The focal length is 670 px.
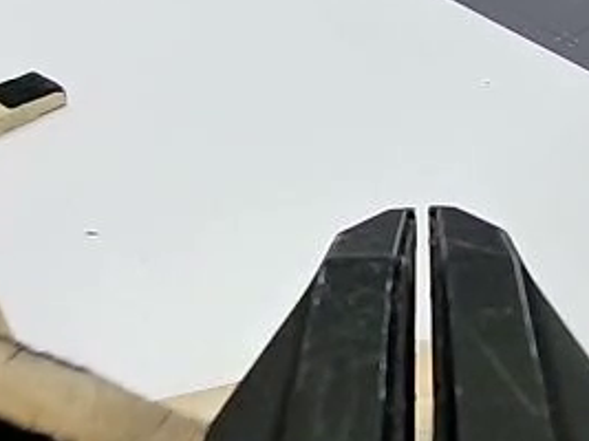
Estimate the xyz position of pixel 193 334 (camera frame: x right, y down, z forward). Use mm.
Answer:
(-38, 44, 276)

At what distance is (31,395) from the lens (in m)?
0.090

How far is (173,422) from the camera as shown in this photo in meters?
0.090

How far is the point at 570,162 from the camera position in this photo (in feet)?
1.159

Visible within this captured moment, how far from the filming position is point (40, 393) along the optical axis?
3.58 inches

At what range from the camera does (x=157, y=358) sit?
27.0 cm

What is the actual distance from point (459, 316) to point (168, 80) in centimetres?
36.1

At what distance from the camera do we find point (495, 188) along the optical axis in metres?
0.340

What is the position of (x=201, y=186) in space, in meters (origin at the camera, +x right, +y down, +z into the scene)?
(-0.043, -0.017, 0.339)

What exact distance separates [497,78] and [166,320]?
0.254 m

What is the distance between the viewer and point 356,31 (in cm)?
44.7

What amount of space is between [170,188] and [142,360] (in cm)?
9.6

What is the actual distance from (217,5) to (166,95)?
0.107 m

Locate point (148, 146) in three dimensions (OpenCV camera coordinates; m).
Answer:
(-0.071, -0.038, 0.360)

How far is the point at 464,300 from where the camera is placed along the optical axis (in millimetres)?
67

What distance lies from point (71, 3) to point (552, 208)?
0.330 m

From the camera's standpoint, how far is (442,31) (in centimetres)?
44.8

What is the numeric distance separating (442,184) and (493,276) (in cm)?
27.8
